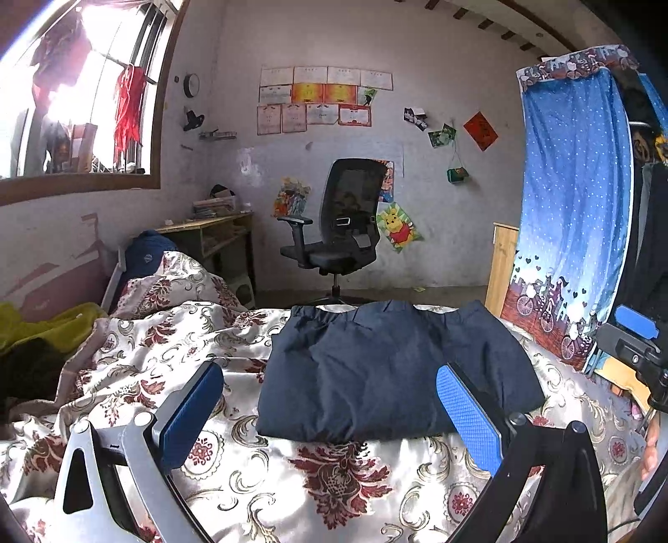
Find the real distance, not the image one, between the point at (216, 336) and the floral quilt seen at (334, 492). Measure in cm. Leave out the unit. 40.6
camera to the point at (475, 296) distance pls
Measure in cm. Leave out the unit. 209.4
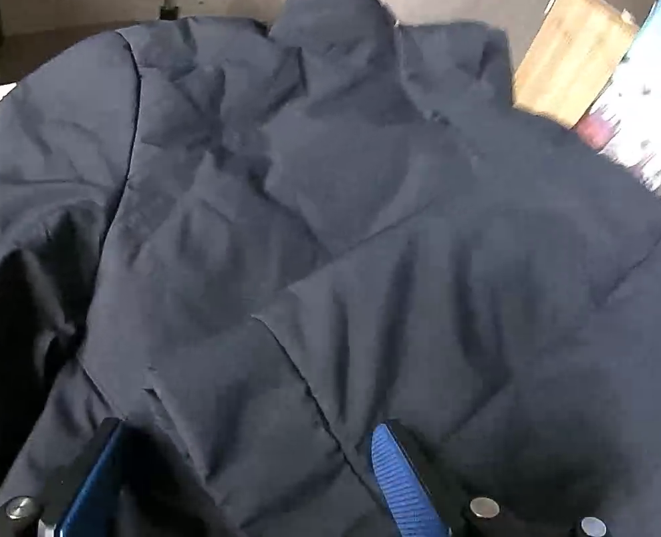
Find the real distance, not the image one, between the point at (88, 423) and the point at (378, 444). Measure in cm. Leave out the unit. 8.7
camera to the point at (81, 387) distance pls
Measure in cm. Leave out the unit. 10.9
